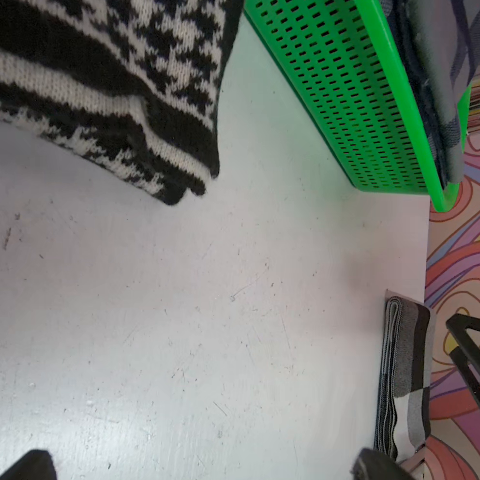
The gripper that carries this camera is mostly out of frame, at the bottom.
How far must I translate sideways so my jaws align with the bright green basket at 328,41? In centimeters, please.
9.8 cm right

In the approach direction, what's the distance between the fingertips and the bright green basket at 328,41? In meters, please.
About 0.240 m

